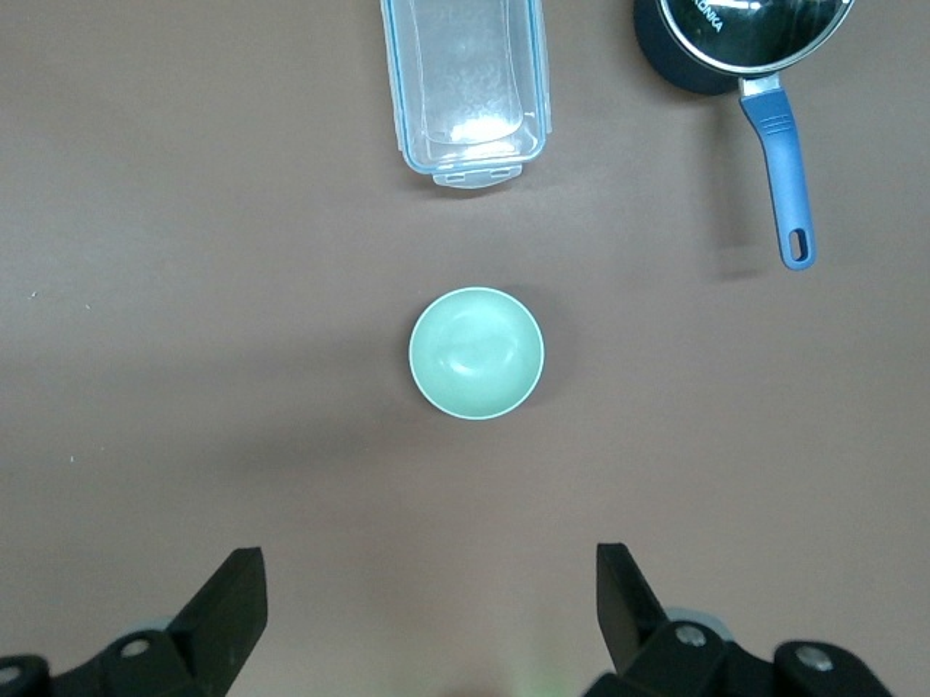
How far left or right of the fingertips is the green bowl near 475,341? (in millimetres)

Right 23 mm.

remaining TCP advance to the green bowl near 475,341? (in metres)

~0.440 m.

